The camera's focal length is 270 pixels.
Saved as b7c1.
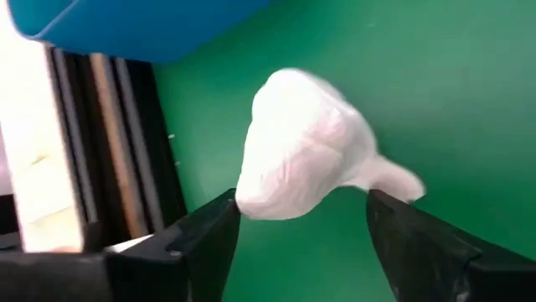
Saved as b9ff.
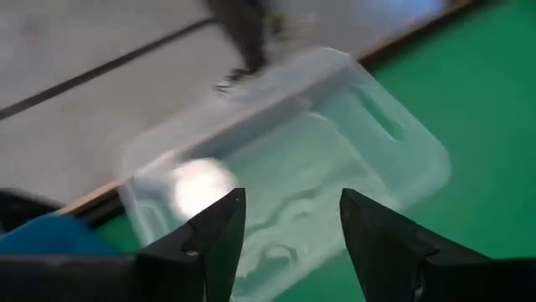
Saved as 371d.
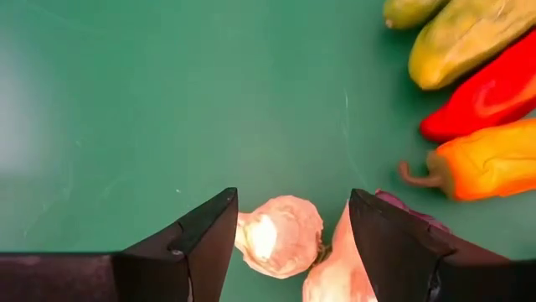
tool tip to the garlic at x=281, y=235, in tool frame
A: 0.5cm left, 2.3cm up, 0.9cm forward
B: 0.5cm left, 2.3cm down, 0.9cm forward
B
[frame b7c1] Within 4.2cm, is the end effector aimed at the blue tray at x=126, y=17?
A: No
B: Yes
A
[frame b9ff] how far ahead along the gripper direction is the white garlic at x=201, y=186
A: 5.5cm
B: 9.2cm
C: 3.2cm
B
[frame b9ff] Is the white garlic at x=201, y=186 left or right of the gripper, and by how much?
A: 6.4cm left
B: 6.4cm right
A
